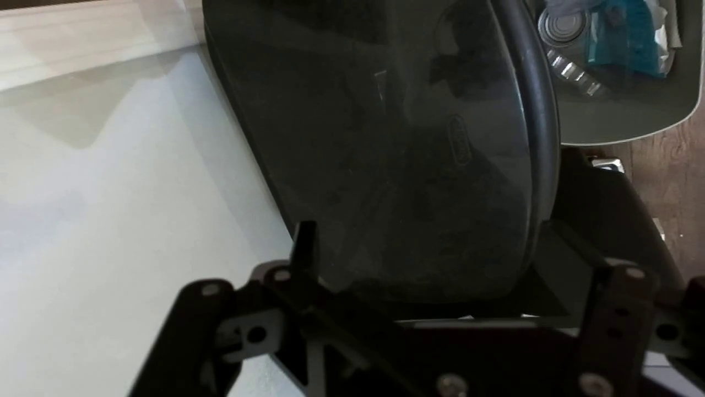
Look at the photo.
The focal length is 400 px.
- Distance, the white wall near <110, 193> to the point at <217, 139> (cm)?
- About 15.7 cm.
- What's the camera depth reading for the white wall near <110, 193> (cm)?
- About 41.8 cm.
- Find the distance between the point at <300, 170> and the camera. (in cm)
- About 42.6 cm.
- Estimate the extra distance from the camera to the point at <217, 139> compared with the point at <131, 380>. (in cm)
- About 11.2 cm.
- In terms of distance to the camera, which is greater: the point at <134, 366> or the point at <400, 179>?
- The point at <134, 366>.
